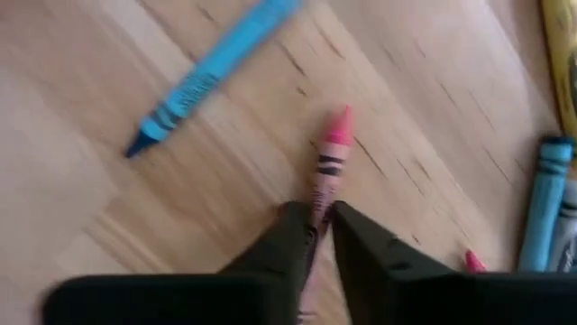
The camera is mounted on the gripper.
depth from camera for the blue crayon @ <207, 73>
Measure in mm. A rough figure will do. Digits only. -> 93
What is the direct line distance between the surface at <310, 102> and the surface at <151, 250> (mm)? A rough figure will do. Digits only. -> 81
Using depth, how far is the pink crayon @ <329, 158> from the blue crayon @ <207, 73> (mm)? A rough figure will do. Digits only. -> 48
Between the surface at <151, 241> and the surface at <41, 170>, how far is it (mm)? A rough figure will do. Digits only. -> 44
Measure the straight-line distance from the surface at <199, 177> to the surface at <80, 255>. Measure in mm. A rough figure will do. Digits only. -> 54
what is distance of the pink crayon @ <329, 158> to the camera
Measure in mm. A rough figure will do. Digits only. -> 99
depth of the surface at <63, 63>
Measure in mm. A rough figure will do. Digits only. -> 94
